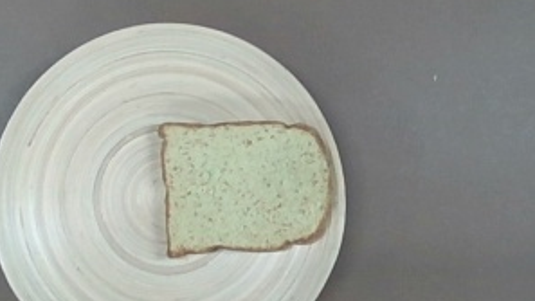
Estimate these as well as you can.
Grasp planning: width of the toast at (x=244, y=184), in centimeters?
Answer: 14.1 centimeters
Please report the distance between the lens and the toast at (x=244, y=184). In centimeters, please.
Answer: 59.0 centimeters
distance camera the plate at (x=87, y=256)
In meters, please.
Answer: 0.609 meters
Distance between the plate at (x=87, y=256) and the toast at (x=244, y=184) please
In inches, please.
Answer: 5.9 inches
